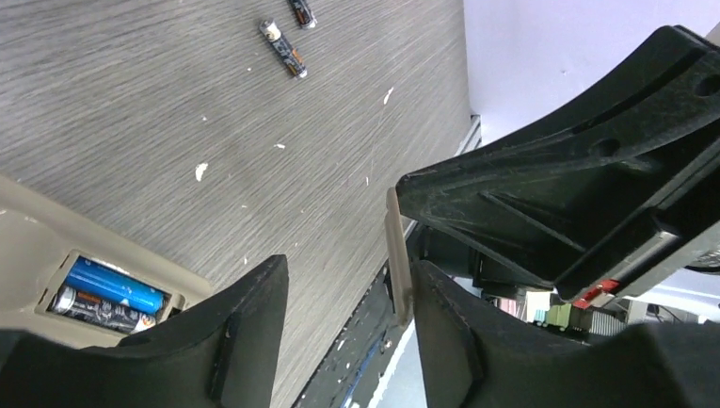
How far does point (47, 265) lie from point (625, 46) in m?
0.669

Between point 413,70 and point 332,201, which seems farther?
point 413,70

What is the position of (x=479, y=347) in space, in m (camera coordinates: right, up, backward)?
(0.020, -0.024, -0.068)

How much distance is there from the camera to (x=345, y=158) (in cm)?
33.7

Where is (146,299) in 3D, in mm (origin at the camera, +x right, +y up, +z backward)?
(-90, -40, -168)

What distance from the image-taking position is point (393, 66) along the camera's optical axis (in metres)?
0.404

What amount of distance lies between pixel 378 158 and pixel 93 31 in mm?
262

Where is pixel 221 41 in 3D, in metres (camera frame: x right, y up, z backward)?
(-0.074, 0.086, -0.217)

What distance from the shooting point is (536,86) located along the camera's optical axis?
0.631 meters

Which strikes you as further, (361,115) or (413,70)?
(413,70)

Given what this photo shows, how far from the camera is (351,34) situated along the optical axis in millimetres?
329

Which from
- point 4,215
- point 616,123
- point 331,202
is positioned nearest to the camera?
point 4,215

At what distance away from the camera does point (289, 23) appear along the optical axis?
26.3 cm

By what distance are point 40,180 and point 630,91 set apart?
8.70 inches

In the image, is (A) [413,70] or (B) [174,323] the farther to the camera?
(A) [413,70]

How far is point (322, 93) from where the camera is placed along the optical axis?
0.301 metres

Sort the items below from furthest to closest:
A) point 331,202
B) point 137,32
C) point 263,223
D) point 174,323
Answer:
point 331,202
point 263,223
point 137,32
point 174,323

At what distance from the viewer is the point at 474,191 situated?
16.4 centimetres

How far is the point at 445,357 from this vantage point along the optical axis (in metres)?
0.089

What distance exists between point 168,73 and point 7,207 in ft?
0.303

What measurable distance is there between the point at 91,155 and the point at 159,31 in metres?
0.065

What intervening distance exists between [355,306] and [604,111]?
0.273m

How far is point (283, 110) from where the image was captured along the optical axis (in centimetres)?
26.5
